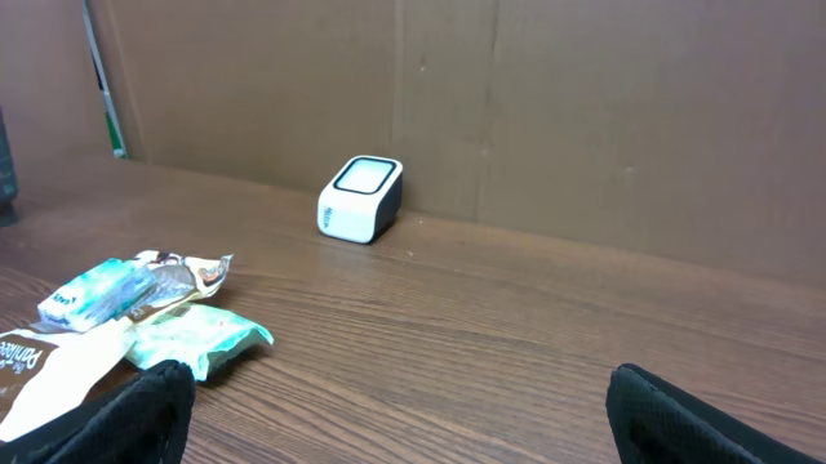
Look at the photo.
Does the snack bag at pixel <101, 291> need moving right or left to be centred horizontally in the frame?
right

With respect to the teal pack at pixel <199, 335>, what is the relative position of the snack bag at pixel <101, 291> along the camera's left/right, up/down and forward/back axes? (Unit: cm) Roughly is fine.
left 9, up 4, forward 1

